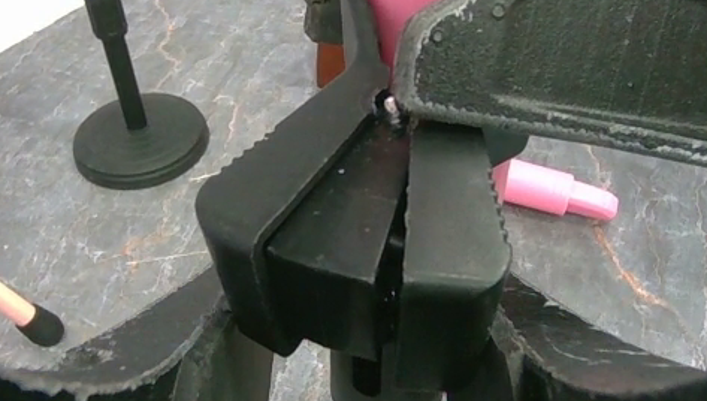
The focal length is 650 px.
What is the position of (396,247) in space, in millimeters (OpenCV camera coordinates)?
(6, 6, 83)

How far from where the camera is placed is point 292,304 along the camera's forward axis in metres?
0.085

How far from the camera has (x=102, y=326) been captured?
1.392 ft

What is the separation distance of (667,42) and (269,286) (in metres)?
0.061

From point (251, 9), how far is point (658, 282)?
0.491 meters

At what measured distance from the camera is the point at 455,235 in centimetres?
7.9

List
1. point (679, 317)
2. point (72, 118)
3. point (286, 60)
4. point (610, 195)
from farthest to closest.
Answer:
point (286, 60) → point (72, 118) → point (610, 195) → point (679, 317)

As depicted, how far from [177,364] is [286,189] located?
2.5cm

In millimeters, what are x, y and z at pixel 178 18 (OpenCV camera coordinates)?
(-189, -198, 692)

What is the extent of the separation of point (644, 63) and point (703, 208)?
0.469m

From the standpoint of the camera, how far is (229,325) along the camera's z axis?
0.090m

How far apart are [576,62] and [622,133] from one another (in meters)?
0.011

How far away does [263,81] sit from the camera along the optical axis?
60.8 cm

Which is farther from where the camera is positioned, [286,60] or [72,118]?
[286,60]

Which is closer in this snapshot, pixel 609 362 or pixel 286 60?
pixel 609 362

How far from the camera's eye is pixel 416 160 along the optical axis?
0.088 meters

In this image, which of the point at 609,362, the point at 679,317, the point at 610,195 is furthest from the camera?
the point at 610,195

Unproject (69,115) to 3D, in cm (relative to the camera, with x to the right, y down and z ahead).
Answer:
(-25.3, -7.6, 57.6)

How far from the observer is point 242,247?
79 millimetres

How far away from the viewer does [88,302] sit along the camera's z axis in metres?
0.438

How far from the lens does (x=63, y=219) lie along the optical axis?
0.489 m

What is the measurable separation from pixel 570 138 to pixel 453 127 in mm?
16

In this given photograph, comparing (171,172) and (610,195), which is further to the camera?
(171,172)
